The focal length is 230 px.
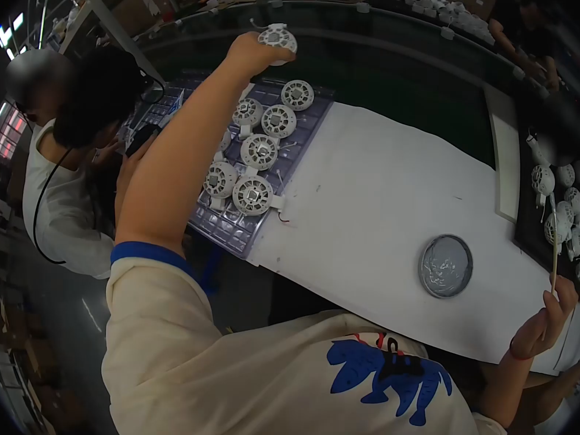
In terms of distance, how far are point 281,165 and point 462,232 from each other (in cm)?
33.9

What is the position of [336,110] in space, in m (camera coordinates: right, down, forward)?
(0.093, -0.214, 0.408)

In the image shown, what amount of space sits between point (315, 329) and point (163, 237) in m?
0.219

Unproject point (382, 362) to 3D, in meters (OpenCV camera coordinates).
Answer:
(0.100, 0.158, 0.194)

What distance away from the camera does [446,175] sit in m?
0.332

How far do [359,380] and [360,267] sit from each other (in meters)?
0.180

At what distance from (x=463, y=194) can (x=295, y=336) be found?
36.2 cm

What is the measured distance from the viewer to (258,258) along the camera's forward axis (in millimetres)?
373

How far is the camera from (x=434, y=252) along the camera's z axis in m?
0.294

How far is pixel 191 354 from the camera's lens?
0.442ft

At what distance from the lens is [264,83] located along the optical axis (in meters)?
0.463

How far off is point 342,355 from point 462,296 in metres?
0.229

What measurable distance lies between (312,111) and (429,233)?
31.8 centimetres

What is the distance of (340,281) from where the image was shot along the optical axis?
0.332 m

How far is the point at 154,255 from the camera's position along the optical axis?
18.3 cm

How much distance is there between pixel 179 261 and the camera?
0.664ft

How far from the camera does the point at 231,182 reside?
0.364 metres

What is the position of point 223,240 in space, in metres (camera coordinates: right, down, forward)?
(-0.116, 0.041, 0.381)
